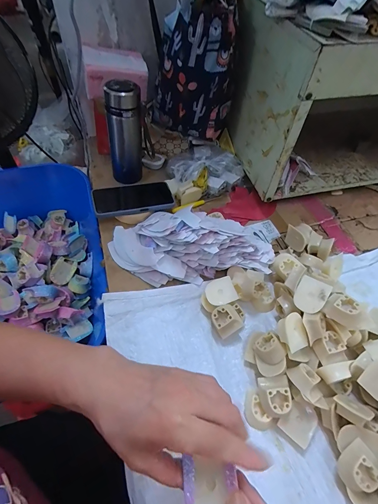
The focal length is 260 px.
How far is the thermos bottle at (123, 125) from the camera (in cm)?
56.3
